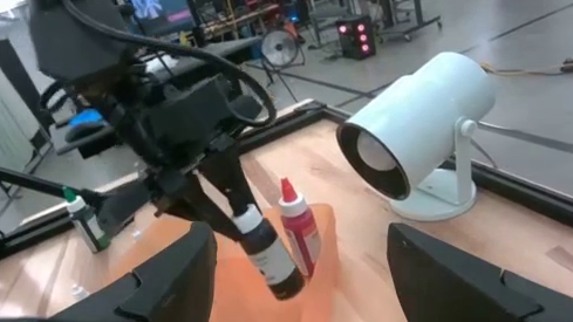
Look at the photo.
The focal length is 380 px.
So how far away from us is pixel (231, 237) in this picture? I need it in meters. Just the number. 0.338
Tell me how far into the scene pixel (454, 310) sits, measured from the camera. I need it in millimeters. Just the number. 76
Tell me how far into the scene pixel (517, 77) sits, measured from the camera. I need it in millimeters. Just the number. 2965
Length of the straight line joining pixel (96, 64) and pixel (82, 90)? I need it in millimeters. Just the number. 34
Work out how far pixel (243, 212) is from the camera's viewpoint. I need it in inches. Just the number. 13.3
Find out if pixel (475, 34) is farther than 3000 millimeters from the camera yep
